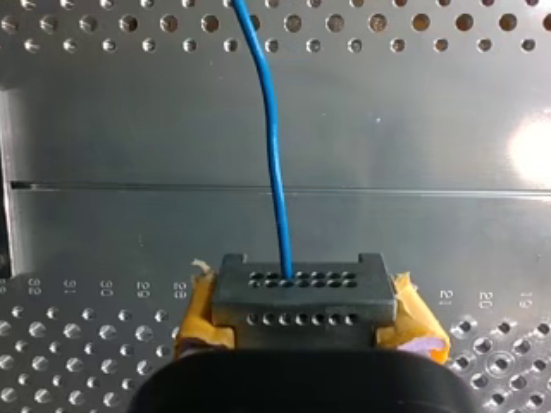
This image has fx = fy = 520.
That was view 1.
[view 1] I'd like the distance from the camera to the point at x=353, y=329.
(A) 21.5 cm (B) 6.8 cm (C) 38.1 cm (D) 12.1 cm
(D)
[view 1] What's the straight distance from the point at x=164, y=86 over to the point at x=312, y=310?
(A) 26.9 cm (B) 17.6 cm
(B)
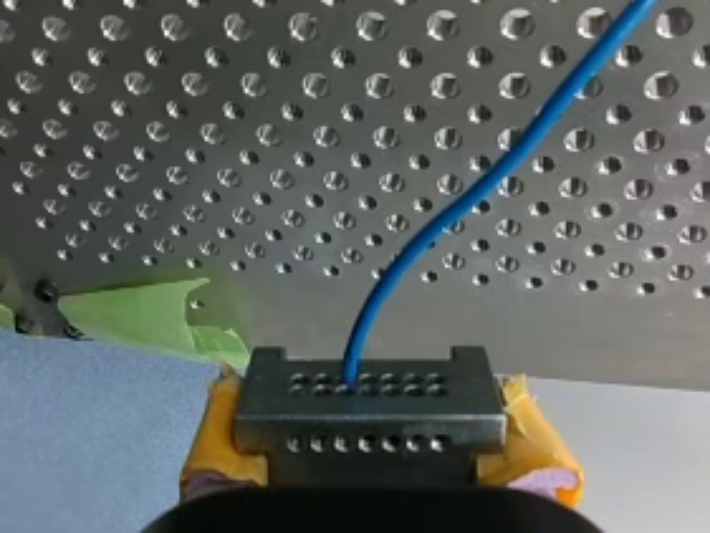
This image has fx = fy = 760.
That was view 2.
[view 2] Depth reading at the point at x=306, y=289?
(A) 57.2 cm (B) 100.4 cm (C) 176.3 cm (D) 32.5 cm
(D)
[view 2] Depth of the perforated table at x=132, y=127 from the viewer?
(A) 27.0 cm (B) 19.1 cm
(A)
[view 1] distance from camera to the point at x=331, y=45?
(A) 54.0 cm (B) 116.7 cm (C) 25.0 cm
(C)
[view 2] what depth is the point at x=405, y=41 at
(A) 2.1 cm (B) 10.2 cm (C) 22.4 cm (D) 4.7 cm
(C)
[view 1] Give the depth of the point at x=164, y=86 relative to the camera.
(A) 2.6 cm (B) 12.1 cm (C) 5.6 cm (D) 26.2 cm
(D)
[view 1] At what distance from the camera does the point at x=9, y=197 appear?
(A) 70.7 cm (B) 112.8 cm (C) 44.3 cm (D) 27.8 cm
(D)
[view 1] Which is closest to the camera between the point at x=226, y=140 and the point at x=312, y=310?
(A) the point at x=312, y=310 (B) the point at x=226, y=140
(A)
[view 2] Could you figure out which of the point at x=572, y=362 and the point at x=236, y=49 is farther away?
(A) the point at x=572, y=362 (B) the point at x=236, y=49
(A)
